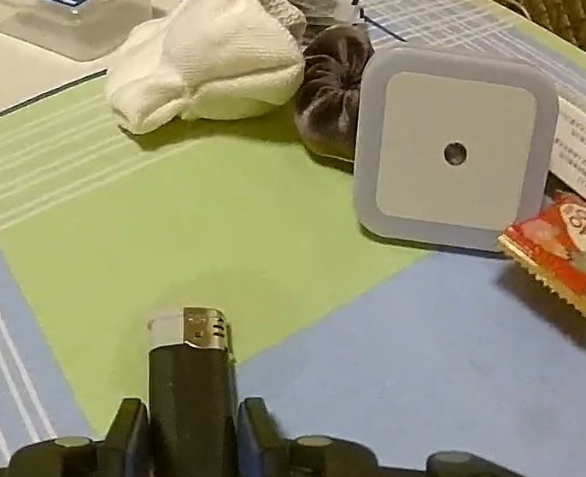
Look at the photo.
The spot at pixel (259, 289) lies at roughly 21 centimetres from the camera.
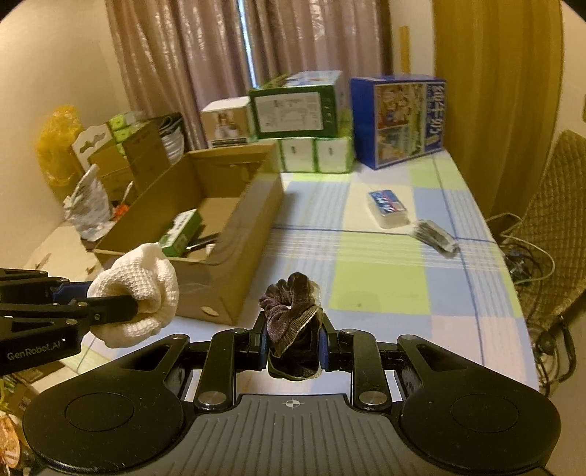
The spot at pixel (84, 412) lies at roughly 4 centimetres from the camera.
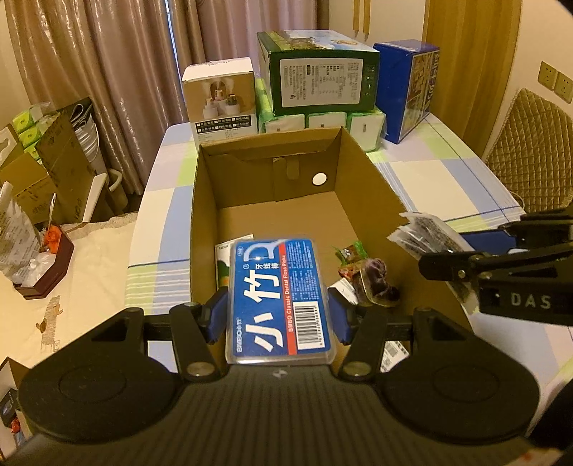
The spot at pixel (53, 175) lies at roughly 72 centimetres from the camera.
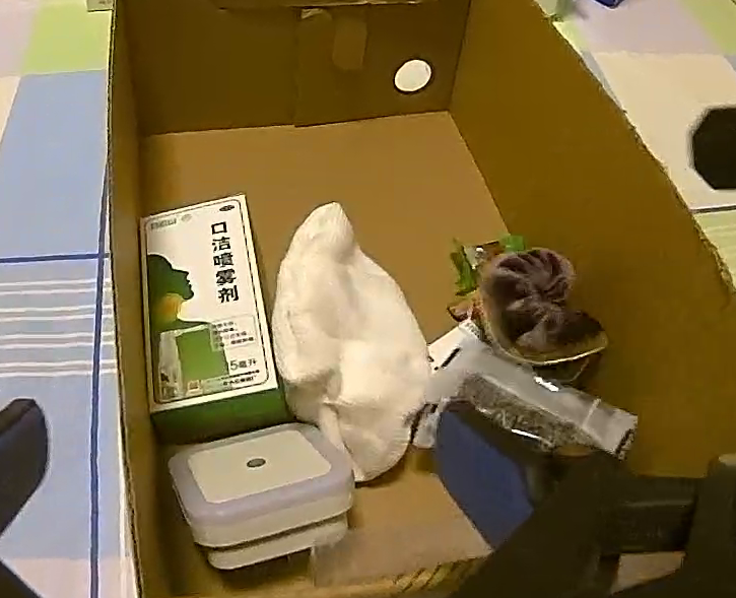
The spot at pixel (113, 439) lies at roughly 33 centimetres from the camera.
